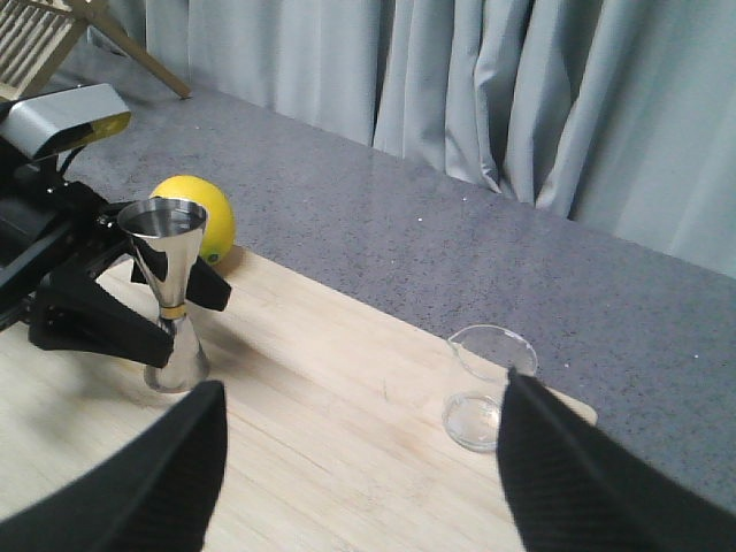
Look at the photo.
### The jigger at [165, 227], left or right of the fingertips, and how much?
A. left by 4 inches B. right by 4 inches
A

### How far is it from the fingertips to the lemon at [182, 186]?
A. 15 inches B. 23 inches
A

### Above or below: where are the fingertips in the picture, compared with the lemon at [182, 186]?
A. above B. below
B

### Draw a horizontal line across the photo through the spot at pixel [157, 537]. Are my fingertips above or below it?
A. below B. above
B

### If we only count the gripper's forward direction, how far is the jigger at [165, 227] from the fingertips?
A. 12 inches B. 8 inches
B

